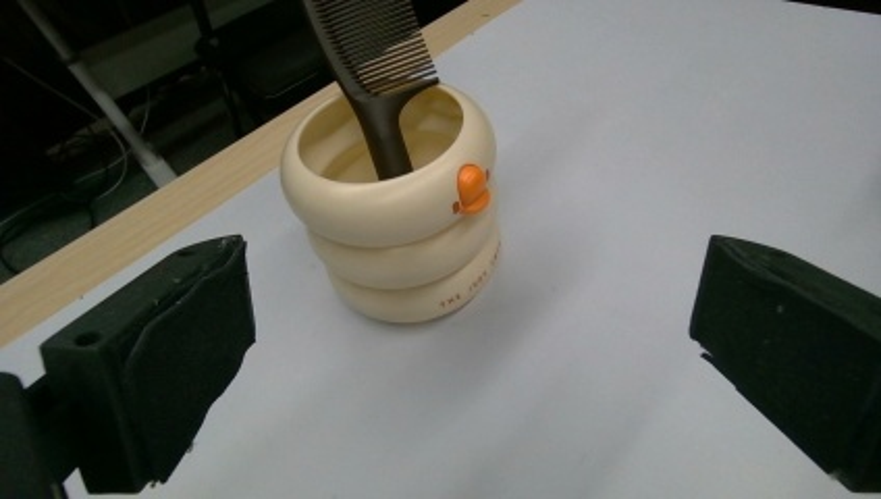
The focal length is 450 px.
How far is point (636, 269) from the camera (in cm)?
25.3
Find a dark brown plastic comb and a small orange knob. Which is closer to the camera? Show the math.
Dark brown plastic comb: at (368, 34), depth ≈ 21.1 cm
Small orange knob: at (474, 196), depth ≈ 19.1 cm
Depths: 19.1 < 21.1
Closer to the camera: small orange knob
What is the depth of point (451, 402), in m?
0.217
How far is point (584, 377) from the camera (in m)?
0.217
